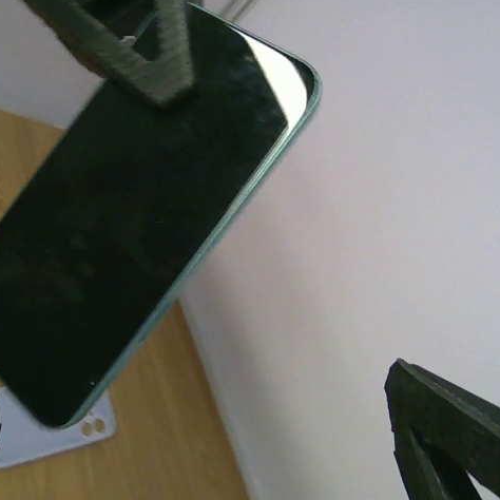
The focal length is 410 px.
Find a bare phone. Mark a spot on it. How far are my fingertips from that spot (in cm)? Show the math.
Where the fingertips would meet: pixel (192, 390), depth ~ 9.6 cm
Bare phone: pixel (94, 251), depth ~ 13.8 cm
Ahead = object depth - fingertip depth = 13.8 - 9.6 = 4.2 cm
Right of the fingertips ~ -3.3 cm
Down from the fingertips ~ -3.2 cm
Total distance = sqrt(ahead**2 + right**2 + down**2) = sqrt(4.2**2 + (-3.3)**2 + (-3.2)**2) = 6.2 cm
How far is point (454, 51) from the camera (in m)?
0.485
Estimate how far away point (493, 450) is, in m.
0.063
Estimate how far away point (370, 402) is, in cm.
51.7
